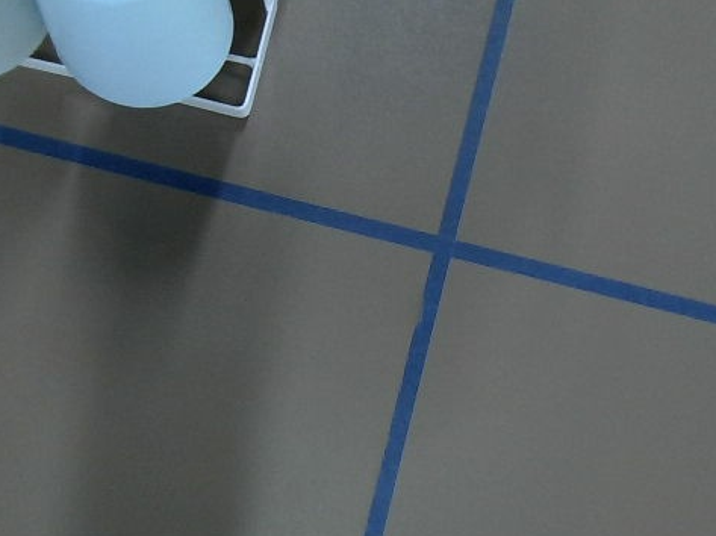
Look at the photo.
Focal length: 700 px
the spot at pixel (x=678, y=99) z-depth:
15.4 inches
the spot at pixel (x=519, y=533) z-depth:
14.7 inches
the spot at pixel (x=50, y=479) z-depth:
14.3 inches
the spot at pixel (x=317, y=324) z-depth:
14.8 inches
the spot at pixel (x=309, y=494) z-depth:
14.6 inches
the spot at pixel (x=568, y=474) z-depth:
14.8 inches
